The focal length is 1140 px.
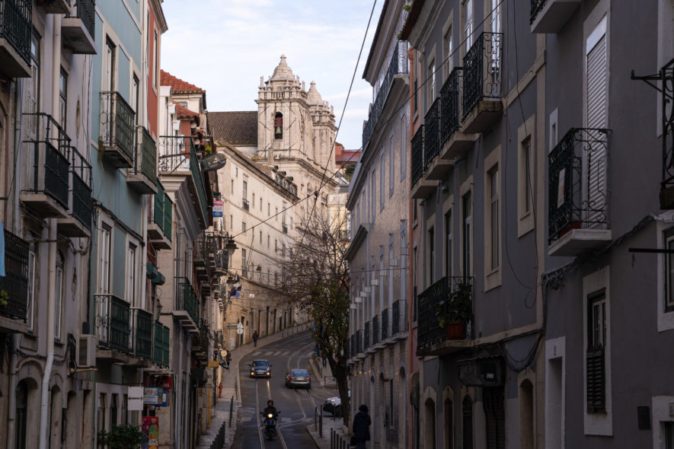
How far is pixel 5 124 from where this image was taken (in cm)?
1374

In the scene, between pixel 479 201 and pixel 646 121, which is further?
pixel 479 201

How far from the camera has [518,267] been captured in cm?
1557

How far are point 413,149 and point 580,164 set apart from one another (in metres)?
11.2

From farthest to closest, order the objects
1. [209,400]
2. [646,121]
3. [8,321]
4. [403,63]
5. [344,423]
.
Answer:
[209,400] > [344,423] > [403,63] > [8,321] > [646,121]

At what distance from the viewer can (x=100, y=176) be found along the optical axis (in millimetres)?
19884

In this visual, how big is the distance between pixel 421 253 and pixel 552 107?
10.4 meters

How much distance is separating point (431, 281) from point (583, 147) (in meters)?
11.3

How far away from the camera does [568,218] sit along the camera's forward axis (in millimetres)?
11566

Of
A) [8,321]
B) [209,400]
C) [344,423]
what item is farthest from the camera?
[209,400]

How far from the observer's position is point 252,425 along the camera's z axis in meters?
55.5

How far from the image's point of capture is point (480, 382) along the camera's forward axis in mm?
16425

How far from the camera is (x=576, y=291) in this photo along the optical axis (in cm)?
1263

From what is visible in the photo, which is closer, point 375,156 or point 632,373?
point 632,373

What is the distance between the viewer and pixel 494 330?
1707cm

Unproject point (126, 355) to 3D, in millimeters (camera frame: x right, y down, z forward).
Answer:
(-3871, 2410, 20853)

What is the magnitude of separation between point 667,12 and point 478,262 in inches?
344

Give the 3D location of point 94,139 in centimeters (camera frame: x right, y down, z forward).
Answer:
(-418, -146, 1960)

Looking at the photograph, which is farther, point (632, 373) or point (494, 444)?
point (494, 444)

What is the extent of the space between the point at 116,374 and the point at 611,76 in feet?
44.8

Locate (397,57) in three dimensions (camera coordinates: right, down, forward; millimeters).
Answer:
(1629, -4526, 30784)

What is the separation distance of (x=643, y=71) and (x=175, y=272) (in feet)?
83.1

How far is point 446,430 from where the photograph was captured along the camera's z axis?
21082mm
